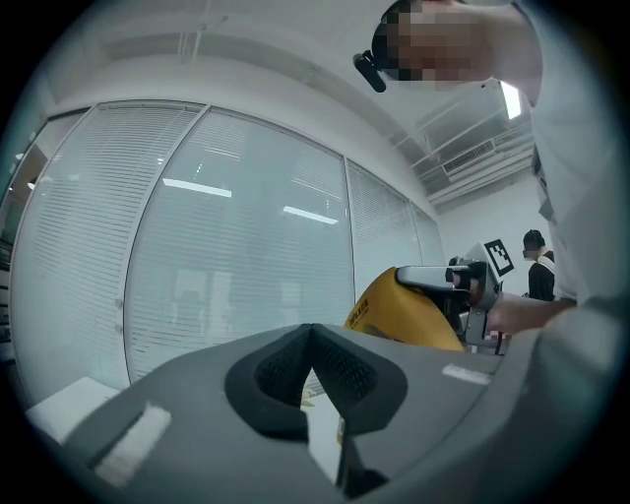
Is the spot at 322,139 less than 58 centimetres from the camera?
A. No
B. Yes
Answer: A. No
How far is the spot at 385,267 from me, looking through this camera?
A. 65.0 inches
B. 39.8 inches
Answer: B. 39.8 inches
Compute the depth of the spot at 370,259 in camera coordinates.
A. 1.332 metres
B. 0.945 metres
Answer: B. 0.945 metres
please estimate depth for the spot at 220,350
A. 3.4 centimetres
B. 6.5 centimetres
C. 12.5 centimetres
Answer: B. 6.5 centimetres
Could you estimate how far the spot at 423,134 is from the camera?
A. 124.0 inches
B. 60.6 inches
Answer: B. 60.6 inches
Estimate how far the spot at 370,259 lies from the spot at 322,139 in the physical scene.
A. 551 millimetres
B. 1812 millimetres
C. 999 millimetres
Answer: C. 999 millimetres
